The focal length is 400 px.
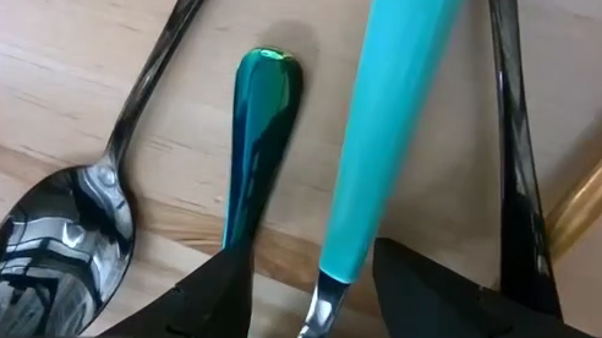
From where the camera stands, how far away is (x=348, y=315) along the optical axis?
0.382 feet

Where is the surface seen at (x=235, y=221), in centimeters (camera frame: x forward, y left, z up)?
(11.5, 1.9, -1.5)

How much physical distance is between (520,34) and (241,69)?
0.226 feet

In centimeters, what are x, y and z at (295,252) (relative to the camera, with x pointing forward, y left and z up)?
(11.6, 0.2, -2.5)

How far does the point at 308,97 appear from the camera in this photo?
10.9cm

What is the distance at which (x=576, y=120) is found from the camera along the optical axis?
9.7 centimetres

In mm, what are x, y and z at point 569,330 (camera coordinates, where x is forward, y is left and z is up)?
(61, -41, -25)

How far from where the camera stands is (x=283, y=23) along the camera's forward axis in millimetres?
107

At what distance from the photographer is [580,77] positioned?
9.6 cm

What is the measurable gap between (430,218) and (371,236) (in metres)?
0.020

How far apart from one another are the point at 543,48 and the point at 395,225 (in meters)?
0.056

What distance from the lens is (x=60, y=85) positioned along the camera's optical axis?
4.90 inches

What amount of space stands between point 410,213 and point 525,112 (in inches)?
1.45

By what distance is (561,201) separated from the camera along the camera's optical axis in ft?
0.328

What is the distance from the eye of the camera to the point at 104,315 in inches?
5.28

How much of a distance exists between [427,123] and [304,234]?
0.045 meters

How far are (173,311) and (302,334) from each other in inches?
2.41

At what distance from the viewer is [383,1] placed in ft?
0.266

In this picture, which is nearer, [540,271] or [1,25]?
[540,271]

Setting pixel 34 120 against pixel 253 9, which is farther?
pixel 34 120
